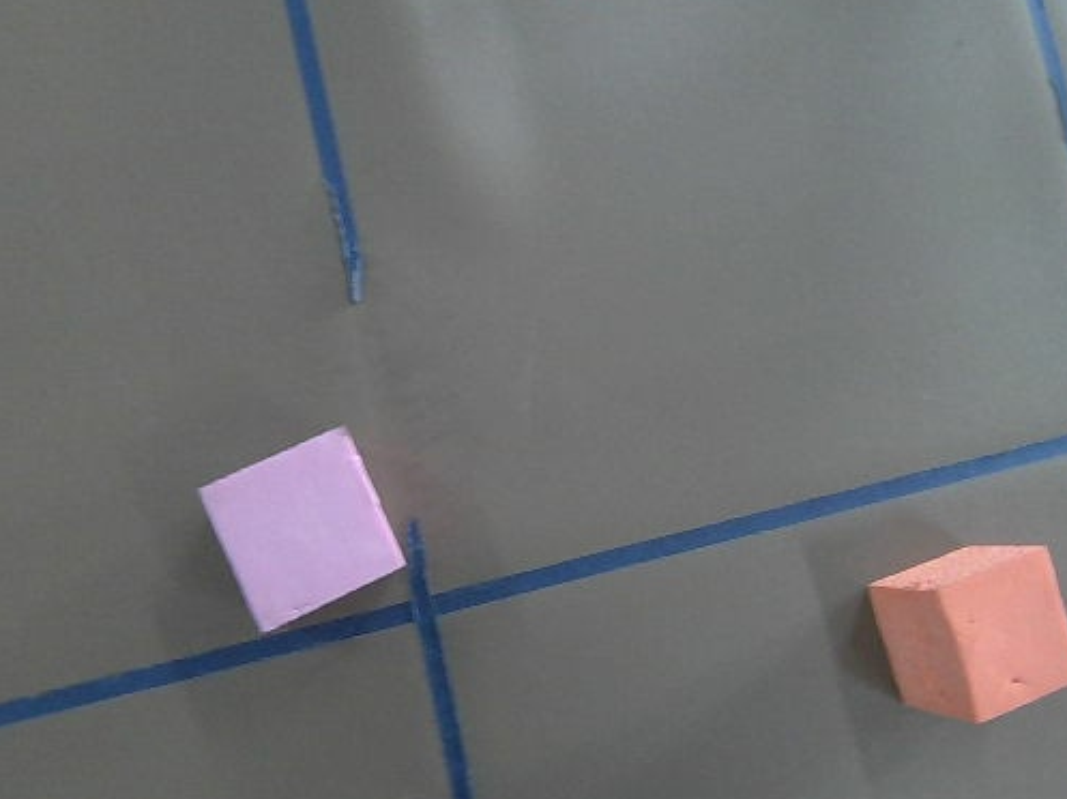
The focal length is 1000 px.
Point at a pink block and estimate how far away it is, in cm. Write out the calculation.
Pixel: (299, 523)
Edges: (231, 561), (376, 496)
Span in pixels = √((376 − 231)² + (561 − 496)²) = 159 px
Physical span ≈ 5.9 cm
Distance = focal length × physical span / span in pixels = 1000 × 5.9 / 159 = 37.1 cm
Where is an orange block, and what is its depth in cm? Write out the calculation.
Pixel: (977, 634)
Edges: (891, 661), (1063, 606)
Span in pixels = √((1063 − 891)² + (661 − 606)²) = 181 px
Physical span ≈ 7.8 cm
Distance = focal length × physical span / span in pixels = 1000 × 7.8 / 181 = 43.1 cm
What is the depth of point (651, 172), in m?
0.478
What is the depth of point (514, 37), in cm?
47.1
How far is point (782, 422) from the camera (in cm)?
47.9
